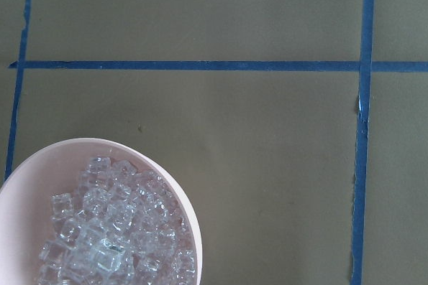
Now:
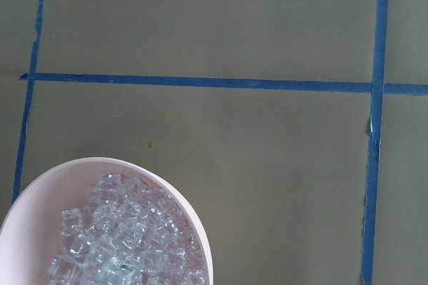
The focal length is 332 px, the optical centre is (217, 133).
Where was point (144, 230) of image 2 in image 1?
[133, 211]
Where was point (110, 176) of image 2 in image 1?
[99, 159]
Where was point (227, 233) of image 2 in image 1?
[218, 215]
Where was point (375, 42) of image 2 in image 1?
[363, 20]
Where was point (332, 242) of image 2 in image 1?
[322, 221]
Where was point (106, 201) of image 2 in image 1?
[96, 184]
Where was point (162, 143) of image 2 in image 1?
[152, 127]
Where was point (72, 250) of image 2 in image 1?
[62, 234]
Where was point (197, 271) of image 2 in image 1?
[187, 252]
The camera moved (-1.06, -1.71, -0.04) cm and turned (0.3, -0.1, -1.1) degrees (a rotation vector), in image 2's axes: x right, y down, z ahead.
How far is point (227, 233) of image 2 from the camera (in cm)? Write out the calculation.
Same point in image 1: (218, 215)
Lens distortion: small
With the camera's turn undone = (218, 215) rotated by (-0.3, 0.1, 1.1) degrees = (217, 217)
Disparity in y = 217 − 233 = -16 px
Pixels from centre = 217 − 133 = 84 px
Depth = (focal length × move down − pixels from centre × move ahead) / disparity = (332 × (-1.71) − 84 × (-0.04)) / (-16) = (-567.72 − (-3.36)) / (-16) = -564.36 / (-16) = 35.3 cm
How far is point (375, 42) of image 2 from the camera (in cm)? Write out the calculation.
Same point in image 1: (363, 20)
Lens distortion: small
With the camera's turn undone = (363, 20) rotated by (-0.3, 0.1, 1.1) degrees = (366, 25)
Disparity in y = 25 − 42 = -17 px
Pixels from centre = 25 − 133 = -108 px
Depth = (focal length × move down − pixels from centre × move ahead) / disparity = (332 × (-1.71) − (-108) × (-0.04)) / (-17) = (-567.72 − 4.32) / (-17) = -572.04 / (-17) = 33.6 cm
